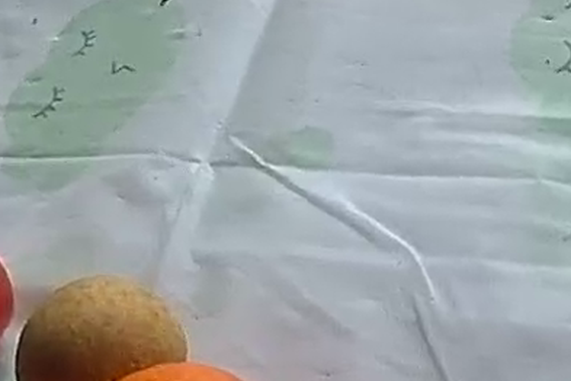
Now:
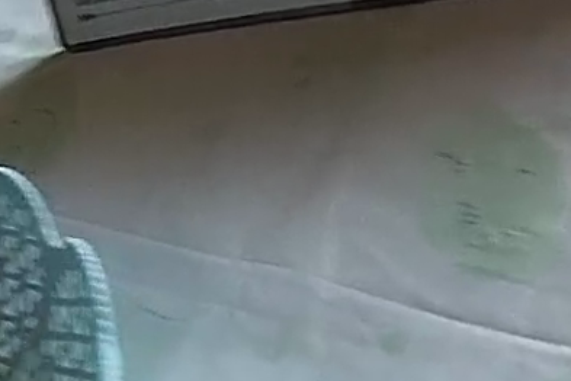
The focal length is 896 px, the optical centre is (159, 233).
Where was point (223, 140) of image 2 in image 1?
out of view
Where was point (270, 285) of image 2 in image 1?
out of view
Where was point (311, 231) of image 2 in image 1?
out of view
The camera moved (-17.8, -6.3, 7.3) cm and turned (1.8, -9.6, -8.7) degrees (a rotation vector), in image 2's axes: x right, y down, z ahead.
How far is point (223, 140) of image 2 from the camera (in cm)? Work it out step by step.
Same point in image 1: out of view, so can't triangulate
Depth ≈ 30.4 cm
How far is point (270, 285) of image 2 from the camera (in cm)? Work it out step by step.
Same point in image 1: out of view, so can't triangulate
Depth ≈ 25.0 cm
